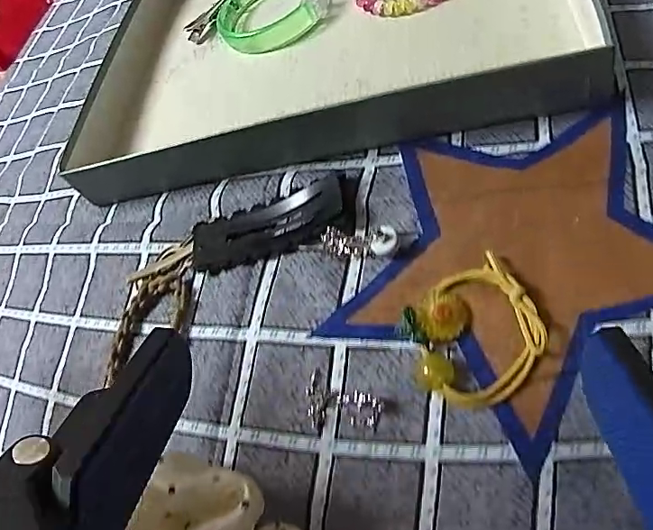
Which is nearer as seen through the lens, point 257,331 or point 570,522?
point 570,522

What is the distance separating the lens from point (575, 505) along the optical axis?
157 mm

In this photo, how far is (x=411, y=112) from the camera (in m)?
0.227

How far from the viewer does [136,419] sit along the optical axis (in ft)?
0.314

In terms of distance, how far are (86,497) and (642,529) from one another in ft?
0.528

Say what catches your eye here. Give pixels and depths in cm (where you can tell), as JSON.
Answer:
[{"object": "yellow cord bracelet", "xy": [479, 340]}, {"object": "green bangle", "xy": [271, 11]}, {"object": "shallow tray", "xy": [344, 132], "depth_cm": 24.2}, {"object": "black hair clip", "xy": [271, 225], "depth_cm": 25.1}, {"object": "silver clip", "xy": [210, 15], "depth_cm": 34.7}]

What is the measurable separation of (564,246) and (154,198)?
21.2 cm

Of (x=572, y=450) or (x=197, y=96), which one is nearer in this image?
(x=572, y=450)

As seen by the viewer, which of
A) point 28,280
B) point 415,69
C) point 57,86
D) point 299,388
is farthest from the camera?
point 57,86

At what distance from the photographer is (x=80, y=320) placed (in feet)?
0.920

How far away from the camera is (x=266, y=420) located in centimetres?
21.4

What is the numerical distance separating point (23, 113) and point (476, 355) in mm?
425

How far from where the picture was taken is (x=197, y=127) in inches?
12.11

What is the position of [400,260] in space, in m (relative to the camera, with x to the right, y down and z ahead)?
(0.030, -0.001, 0.224)

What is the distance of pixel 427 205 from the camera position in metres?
0.228

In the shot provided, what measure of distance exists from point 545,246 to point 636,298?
4.1 cm

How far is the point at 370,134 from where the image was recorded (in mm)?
242

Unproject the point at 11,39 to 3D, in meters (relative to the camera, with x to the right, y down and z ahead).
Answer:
(-0.935, -0.609, 1.324)
